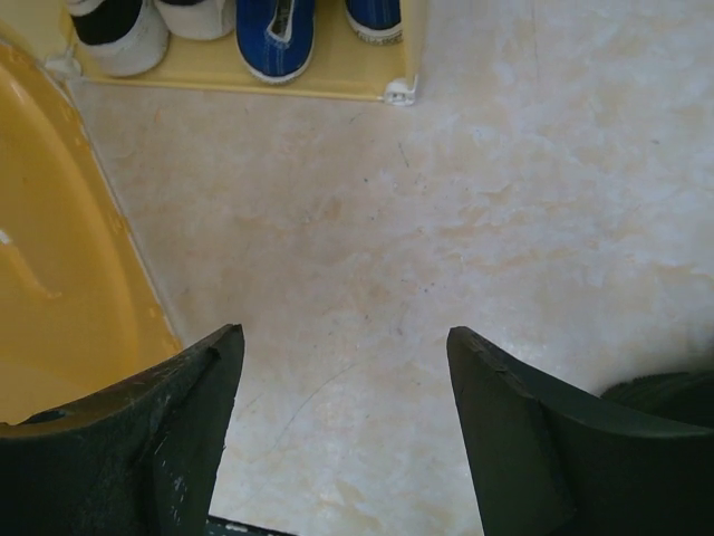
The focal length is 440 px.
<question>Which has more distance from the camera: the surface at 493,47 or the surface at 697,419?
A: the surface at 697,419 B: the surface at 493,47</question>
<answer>B</answer>
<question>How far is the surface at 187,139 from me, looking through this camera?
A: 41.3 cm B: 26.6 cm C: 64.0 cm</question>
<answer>A</answer>
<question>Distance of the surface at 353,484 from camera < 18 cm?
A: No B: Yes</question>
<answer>A</answer>
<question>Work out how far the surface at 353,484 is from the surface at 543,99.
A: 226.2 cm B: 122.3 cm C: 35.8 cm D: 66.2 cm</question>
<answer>C</answer>
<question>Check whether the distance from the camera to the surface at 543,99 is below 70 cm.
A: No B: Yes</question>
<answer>B</answer>
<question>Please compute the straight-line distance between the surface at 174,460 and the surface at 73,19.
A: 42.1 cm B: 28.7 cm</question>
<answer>A</answer>
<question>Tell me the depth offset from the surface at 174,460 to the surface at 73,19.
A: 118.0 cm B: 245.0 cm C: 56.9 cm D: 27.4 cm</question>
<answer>D</answer>
